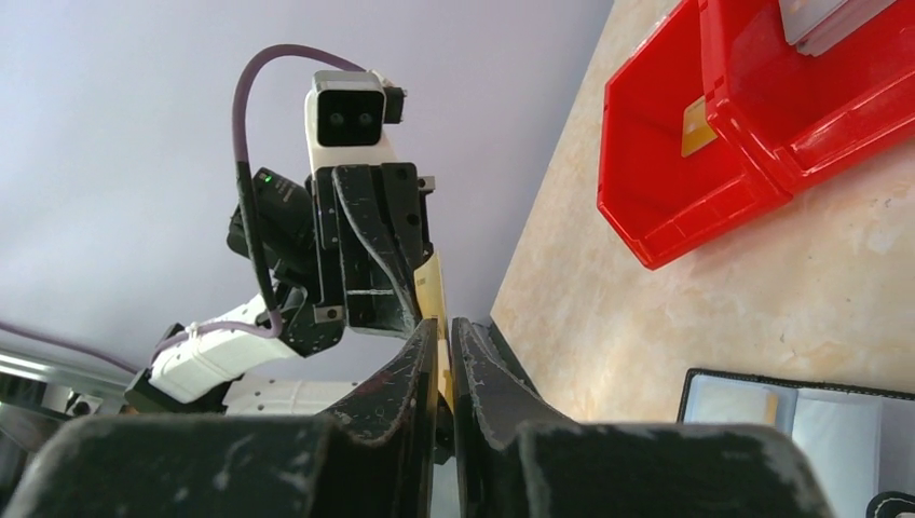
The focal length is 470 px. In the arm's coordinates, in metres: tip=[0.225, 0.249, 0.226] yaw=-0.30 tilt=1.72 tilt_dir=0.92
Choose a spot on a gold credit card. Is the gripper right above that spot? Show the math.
Gold credit card: at (694, 123)
Going straight down, the gripper lands at: (870, 480)
Error right in the image ≈ 0.092 m, ignoring height (the point only appears left of the landing spot because of the viewpoint)
Error up in the image ≈ 0.293 m
Image right, in the arm's axes = (cos(yaw), sin(yaw)) = (cos(-0.30), sin(-0.30)) = (0.955, -0.296)
Image up, in the arm's axes = (-sin(yaw), cos(yaw)) = (0.296, 0.955)
Move = error right × image right + error up × image up = 0.092 × (0.955, -0.296) + 0.293 × (0.296, 0.955) = (0.175, 0.253) m
Target = tip + move = (0.225, 0.249) + (0.175, 0.253) = (0.400, 0.502) m
Length of the move = √(0.175² + 0.253²) = 0.308 m
Lined up (within 0.02 m)? 0.308 ≥ 0.02, so no
